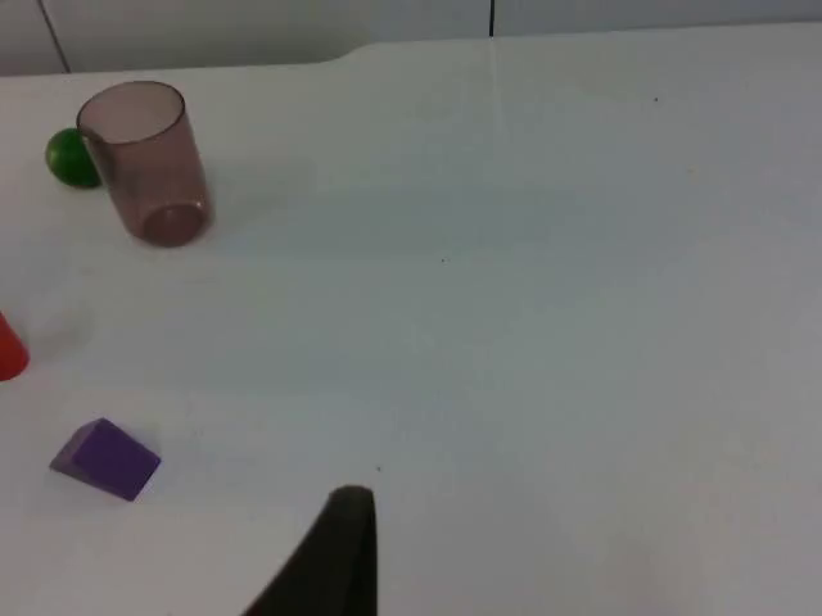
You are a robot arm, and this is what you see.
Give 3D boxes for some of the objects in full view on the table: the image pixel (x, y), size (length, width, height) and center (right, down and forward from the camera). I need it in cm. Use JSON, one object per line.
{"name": "purple block", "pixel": [100, 454], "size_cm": [4.9, 3.0, 3.5], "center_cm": [-17.0, 8.4, 43.1]}

